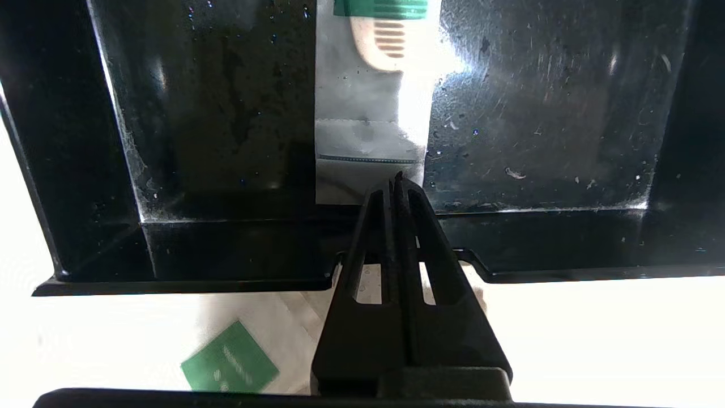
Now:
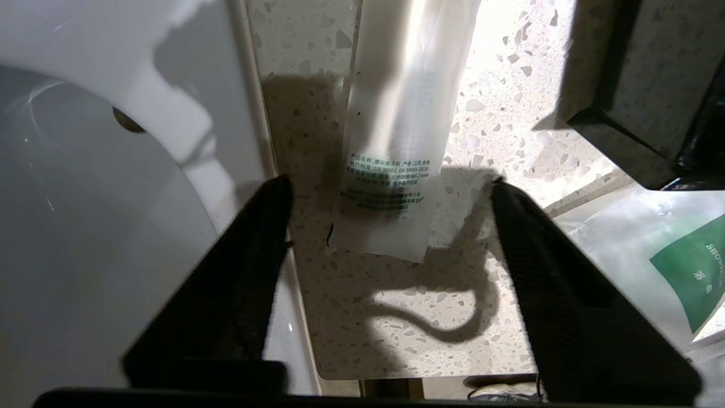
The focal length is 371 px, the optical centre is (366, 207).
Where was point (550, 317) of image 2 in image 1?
on the gripper
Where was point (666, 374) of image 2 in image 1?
on the gripper
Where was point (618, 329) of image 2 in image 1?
on the gripper
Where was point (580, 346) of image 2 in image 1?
on the gripper
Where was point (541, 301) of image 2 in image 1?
on the gripper
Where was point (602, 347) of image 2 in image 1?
on the gripper
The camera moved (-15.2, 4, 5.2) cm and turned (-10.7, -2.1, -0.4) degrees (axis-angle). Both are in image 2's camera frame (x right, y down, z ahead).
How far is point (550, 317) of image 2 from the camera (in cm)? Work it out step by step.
Match in image 1: it moves with the camera, so can't triangulate
Depth ≈ 8.5 cm
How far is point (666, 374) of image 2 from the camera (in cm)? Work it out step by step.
Match in image 1: it moves with the camera, so can't triangulate
Depth ≈ 6.2 cm
